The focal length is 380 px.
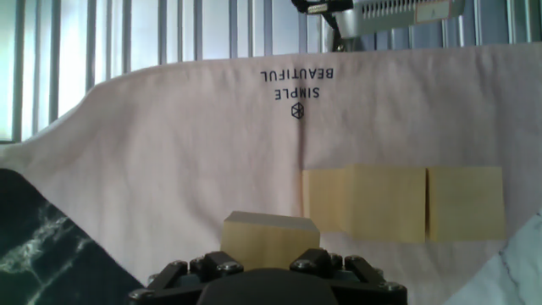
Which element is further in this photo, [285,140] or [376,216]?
[285,140]

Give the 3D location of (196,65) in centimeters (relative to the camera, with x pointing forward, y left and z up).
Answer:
(42.7, 8.6, 9.3)

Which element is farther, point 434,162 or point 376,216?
point 434,162

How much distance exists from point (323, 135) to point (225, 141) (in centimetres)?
11.1

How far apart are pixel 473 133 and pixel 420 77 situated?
87 mm

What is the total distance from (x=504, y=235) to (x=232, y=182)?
10.30 inches

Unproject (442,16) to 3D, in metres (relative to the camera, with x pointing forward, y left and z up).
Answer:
(0.255, -0.112, 0.088)

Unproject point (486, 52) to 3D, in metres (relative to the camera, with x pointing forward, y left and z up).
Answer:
(0.438, -0.243, 0.110)

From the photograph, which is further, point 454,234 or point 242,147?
point 242,147

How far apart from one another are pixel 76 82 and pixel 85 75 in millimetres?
12

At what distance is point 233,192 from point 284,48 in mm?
174

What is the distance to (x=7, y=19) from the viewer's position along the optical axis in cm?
43.3

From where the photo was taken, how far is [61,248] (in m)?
0.419

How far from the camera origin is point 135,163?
42.5 cm

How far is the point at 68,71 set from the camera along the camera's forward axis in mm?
431

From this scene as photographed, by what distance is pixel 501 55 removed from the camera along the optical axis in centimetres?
43.9

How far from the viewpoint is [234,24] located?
0.441m

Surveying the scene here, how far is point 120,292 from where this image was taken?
416 mm

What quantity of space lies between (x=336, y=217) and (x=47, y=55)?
0.364 m

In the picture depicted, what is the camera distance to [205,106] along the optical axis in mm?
430

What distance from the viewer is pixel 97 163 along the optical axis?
424 millimetres
